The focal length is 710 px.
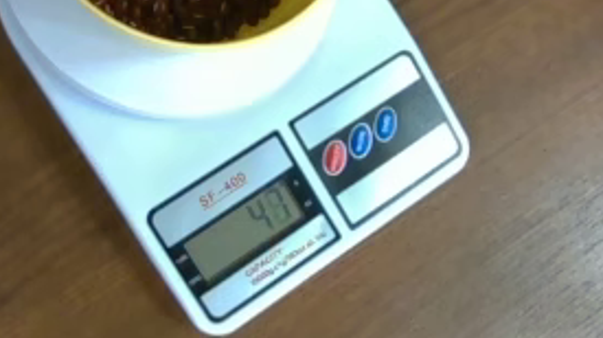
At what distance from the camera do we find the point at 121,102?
11.10 inches

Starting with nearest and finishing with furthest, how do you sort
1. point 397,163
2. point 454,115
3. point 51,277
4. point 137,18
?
point 137,18 → point 51,277 → point 397,163 → point 454,115

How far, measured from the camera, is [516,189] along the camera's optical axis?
0.361 m

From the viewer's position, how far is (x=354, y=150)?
1.054ft

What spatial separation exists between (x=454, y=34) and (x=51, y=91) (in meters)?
0.198

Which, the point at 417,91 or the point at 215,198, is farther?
the point at 417,91

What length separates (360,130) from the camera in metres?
0.322

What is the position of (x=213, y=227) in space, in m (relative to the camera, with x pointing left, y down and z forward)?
(0.037, 0.025, 0.300)

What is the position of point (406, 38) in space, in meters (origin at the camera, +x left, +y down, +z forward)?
(-0.048, -0.060, 0.333)

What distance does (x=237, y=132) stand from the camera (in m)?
0.305

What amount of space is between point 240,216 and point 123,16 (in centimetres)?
9.5

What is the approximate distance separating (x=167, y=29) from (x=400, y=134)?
0.379 feet

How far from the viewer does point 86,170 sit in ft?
1.014

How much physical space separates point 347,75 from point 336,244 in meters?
0.076

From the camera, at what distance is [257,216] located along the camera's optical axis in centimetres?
30.6

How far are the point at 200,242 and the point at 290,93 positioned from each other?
76 millimetres

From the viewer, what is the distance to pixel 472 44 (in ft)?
1.201

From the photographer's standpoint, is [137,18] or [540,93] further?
[540,93]

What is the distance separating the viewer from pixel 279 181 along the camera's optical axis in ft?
1.017

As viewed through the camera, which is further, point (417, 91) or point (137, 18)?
point (417, 91)

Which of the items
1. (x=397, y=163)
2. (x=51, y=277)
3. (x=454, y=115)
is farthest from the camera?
(x=454, y=115)

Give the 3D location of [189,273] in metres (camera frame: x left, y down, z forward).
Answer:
(0.047, 0.044, 0.296)

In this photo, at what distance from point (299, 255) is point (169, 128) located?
78 mm
